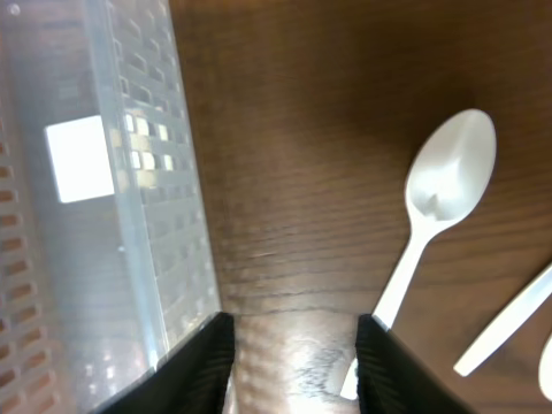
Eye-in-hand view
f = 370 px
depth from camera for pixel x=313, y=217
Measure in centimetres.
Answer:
20.4 centimetres.
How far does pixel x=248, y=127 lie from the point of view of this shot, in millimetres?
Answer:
205 millimetres.
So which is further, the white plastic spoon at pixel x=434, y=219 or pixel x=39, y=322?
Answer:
Pixel x=39, y=322.
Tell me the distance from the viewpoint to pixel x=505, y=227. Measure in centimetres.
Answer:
19.0 centimetres.
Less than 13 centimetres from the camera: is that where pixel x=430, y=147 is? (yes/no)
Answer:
No.
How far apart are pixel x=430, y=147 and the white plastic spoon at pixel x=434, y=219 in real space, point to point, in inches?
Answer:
1.5 inches.
